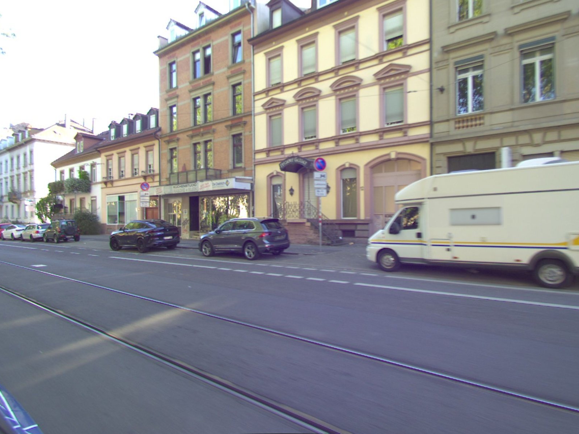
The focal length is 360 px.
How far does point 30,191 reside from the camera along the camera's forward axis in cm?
4810

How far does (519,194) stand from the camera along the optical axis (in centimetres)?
844

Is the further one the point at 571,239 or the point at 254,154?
the point at 254,154

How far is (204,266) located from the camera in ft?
42.2

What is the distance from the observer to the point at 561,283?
319 inches

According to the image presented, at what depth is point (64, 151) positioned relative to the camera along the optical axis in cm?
4945

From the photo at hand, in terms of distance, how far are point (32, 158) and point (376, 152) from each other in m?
48.5

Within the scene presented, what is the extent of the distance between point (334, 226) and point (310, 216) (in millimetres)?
1815

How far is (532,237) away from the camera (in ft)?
27.4

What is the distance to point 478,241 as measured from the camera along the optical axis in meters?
9.07

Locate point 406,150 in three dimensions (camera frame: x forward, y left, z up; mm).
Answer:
(16648, -5390, 2979)

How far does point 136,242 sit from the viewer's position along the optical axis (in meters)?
19.1

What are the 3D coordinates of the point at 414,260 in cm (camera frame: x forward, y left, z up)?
(1029, -355, -120)

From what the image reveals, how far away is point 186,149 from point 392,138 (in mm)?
15990

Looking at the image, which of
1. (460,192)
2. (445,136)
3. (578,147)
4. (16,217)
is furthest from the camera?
(16,217)

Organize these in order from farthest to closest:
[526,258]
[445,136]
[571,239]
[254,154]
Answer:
[254,154] → [445,136] → [526,258] → [571,239]

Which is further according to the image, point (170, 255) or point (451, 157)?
point (170, 255)

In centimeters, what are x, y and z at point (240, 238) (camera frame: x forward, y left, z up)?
(1466, 201, -85)

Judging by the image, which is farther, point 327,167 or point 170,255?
point 170,255

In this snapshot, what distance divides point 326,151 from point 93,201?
92.7ft

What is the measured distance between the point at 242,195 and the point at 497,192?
54.6ft

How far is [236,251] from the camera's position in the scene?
1477 cm

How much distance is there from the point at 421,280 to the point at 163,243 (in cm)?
1350
